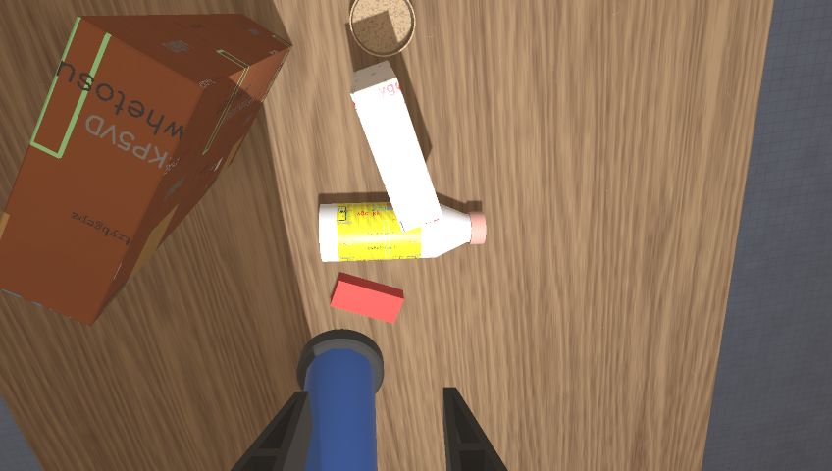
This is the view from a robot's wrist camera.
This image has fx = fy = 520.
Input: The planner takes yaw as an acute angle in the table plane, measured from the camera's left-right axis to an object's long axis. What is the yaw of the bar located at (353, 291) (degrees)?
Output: 21°.
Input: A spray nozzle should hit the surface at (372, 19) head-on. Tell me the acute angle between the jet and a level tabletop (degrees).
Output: 90°.
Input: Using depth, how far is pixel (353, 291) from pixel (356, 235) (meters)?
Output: 0.080 m.
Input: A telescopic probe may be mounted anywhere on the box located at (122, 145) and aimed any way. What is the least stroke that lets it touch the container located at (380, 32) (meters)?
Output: 0.050 m.
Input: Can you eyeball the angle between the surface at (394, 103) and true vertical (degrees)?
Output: 90°.
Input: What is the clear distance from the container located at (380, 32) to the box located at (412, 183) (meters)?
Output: 0.005 m.
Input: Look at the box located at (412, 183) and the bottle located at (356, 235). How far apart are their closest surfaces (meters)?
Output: 0.014 m.
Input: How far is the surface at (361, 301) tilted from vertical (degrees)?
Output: 90°.
